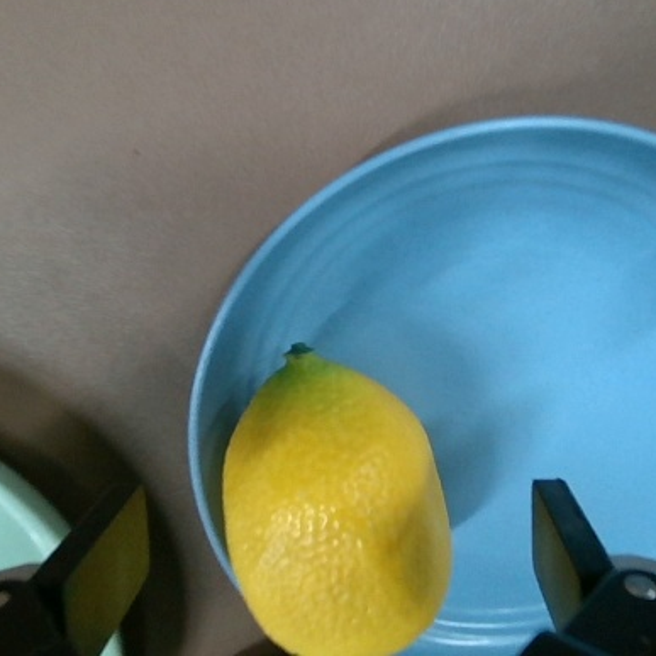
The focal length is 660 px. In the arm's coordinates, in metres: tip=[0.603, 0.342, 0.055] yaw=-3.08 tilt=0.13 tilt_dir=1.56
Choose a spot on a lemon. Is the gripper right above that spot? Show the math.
Lemon: pixel (339, 514)
Going straight down, the gripper lands at: (340, 490)
Error right in the image ~ 0.000 m
Error up in the image ~ -0.002 m
Image right, in the arm's axes = (cos(yaw), sin(yaw)) = (cos(-3.08), sin(-3.08)) = (-0.998, -0.062)
Image up, in the arm's axes = (-sin(yaw), cos(yaw)) = (0.062, -0.998)
Move = error right * image right + error up * image up = 0.000 * (-0.998, -0.062) + (-0.002) * (0.062, -0.998) = (0.000, 0.002) m
Goal = tip + move = (0.603, 0.342) + (0.000, 0.002) = (0.603, 0.344) m
Distance to move = sqrt(0.000**2 + 0.002**2) = 0.002 m
Lined up (within 0.02 m)? 0.002 < 0.02, so yes
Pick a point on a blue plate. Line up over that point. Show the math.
Blue plate: pixel (617, 334)
Going straight down, the gripper lands at: (340, 490)
Error right in the image ~ 0.083 m
Error up in the image ~ 0.023 m
Image right, in the arm's axes = (cos(yaw), sin(yaw)) = (cos(-3.08), sin(-3.08)) = (-0.998, -0.062)
Image up, in the arm's axes = (-sin(yaw), cos(yaw)) = (0.062, -0.998)
Move = error right * image right + error up * image up = 0.083 * (-0.998, -0.062) + 0.023 * (0.062, -0.998) = (-0.081, -0.028) m
Goal = tip + move = (0.603, 0.342) + (-0.081, -0.028) = (0.522, 0.314) m
Distance to move = sqrt((-0.081)**2 + (-0.028)**2) = 0.086 m
Lined up to begin with (within 0.02 m)? 0.086 >= 0.02, so no
